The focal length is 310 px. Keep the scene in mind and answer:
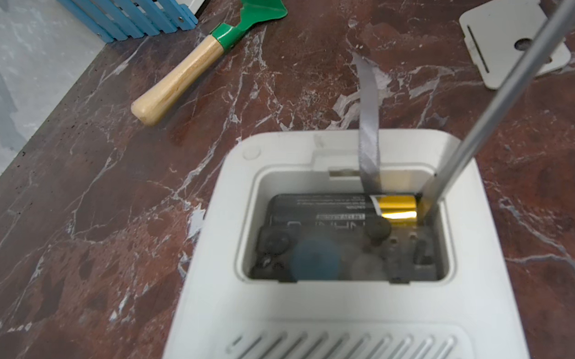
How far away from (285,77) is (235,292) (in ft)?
0.588

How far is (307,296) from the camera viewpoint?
7.6 cm

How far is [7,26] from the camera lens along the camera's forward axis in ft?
1.506

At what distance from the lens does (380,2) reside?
0.214 m

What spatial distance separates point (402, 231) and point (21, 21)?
0.567 m

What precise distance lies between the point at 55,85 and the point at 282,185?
51.4cm

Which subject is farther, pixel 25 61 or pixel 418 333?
pixel 25 61

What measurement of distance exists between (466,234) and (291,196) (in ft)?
0.183

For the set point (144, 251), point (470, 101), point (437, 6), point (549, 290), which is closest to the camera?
point (549, 290)

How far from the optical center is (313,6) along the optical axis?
25.7 centimetres

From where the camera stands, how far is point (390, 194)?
97 millimetres

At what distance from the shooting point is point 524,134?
0.390 feet

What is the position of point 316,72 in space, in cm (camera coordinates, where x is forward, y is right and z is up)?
(21.6, 2.2, 7.0)

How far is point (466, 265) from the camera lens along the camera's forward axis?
7.2 centimetres

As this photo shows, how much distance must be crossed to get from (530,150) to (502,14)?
3.28 inches

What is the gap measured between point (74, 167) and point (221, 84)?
176 millimetres

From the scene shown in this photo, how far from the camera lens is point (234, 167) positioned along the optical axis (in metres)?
0.108

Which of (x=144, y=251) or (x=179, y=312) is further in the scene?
(x=144, y=251)

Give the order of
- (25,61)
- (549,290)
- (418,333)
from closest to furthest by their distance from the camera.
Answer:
(418,333) < (549,290) < (25,61)

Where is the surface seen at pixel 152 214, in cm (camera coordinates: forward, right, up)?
(23.9, -9.2, -2.3)

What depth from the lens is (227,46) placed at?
0.938 ft

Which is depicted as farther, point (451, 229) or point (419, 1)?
point (419, 1)

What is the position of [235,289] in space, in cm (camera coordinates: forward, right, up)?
(8.2, -1.2, -2.6)
